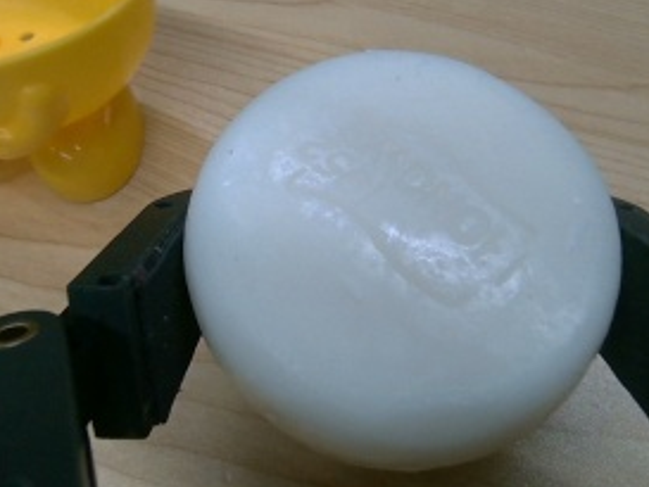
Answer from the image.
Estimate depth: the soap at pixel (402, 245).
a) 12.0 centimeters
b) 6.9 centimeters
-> b
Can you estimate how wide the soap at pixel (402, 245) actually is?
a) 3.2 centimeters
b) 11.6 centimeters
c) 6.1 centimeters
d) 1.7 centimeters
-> c
